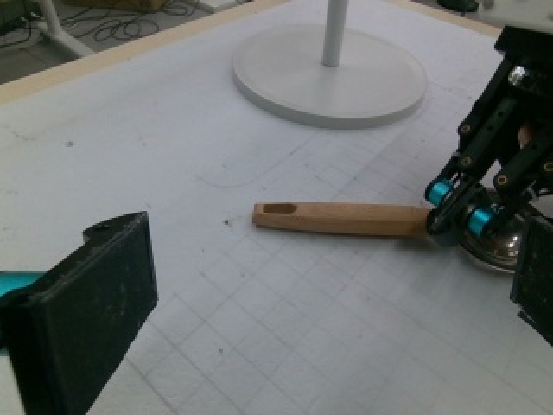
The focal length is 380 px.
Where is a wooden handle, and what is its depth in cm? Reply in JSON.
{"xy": [327, 218], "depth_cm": 24.8}
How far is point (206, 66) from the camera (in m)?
0.402
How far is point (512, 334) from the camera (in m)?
0.215
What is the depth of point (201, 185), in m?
0.279
